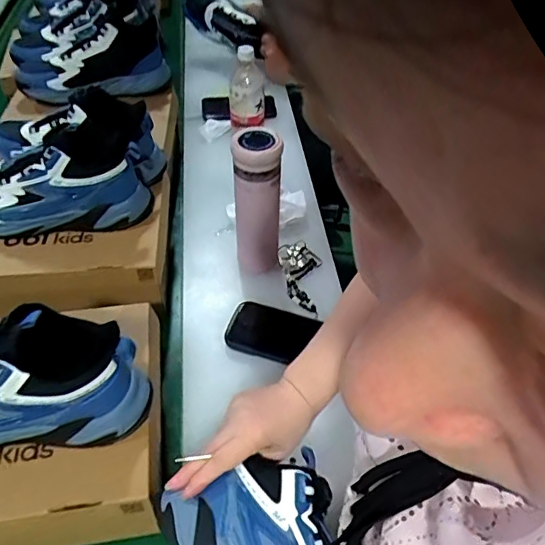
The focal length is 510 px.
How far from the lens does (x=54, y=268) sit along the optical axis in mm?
706

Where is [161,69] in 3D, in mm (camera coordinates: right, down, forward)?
(-228, -417, 1058)

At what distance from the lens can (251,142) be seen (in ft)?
2.170

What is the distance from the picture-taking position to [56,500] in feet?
1.595

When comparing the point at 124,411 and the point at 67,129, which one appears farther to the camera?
the point at 67,129

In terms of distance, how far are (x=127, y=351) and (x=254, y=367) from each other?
236mm

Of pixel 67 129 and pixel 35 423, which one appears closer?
pixel 35 423

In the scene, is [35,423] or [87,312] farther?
[87,312]

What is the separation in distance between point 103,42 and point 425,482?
961 millimetres

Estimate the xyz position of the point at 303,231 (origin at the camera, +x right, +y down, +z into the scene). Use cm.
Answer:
(5.2, -6.9, 85.6)

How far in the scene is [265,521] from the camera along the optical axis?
0.457m

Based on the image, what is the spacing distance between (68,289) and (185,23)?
1127 millimetres

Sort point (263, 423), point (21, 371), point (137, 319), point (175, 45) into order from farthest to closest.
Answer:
1. point (175, 45)
2. point (137, 319)
3. point (263, 423)
4. point (21, 371)

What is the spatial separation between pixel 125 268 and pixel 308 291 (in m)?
0.267

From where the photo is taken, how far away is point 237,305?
75.2cm

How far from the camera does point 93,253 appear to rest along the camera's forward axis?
2.345 feet

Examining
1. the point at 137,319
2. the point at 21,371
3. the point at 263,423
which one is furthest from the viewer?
the point at 137,319

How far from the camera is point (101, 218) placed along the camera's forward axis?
739 millimetres

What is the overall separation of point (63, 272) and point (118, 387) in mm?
269

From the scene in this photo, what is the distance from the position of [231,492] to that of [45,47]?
3.144 feet

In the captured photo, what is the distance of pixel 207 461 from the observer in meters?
0.488

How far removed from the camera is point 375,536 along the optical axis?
0.998ft

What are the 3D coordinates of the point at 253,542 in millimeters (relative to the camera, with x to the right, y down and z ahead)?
(-17, 234, 446)
